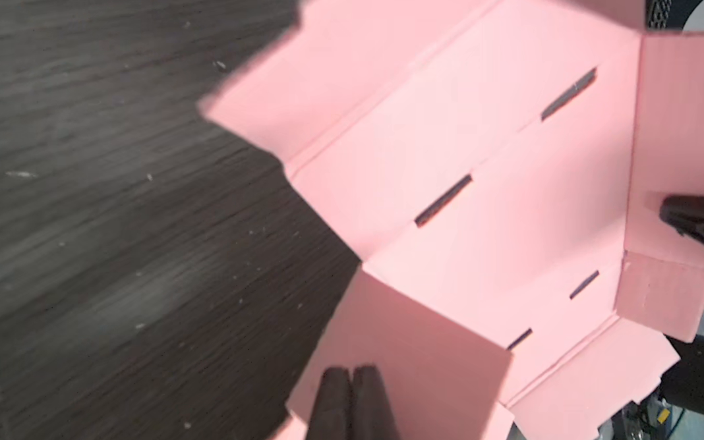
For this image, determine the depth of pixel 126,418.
13.2cm

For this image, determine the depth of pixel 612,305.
26.2cm

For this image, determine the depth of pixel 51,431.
12.0cm

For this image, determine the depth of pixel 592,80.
12.2cm

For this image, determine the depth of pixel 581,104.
12.9cm

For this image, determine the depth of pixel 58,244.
11.5cm

